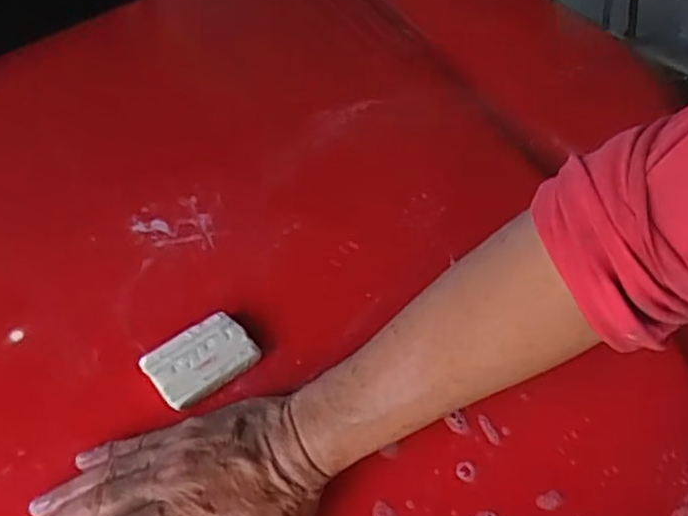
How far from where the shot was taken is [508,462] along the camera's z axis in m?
0.487

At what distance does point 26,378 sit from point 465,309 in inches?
12.94

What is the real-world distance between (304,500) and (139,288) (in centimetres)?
22.1

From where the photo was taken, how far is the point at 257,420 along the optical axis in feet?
1.489

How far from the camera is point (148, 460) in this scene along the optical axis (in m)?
0.444

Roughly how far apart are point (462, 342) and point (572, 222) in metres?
0.094

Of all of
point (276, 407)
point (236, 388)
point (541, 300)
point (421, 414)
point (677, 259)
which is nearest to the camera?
point (677, 259)

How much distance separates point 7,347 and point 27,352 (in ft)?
0.050

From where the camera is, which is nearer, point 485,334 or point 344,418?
point 485,334

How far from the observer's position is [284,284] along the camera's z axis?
564 mm

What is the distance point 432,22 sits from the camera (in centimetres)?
125.7

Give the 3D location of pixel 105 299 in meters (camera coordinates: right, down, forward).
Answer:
(-0.179, 0.031, 0.562)

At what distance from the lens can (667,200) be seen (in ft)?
0.968

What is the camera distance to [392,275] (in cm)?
57.2

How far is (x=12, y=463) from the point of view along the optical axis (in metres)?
0.486

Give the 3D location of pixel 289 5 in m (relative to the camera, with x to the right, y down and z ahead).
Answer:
(-0.067, -0.314, 0.908)

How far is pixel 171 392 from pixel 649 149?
34.5 cm

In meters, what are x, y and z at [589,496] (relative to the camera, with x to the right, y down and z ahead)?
(0.170, 0.165, 0.483)

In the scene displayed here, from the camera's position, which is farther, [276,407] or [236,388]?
[236,388]

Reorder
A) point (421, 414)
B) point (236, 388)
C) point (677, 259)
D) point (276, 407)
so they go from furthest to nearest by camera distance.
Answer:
point (236, 388)
point (276, 407)
point (421, 414)
point (677, 259)

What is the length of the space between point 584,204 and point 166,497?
28.2 centimetres

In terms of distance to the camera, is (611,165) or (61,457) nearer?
(611,165)

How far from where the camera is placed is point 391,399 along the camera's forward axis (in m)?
0.403
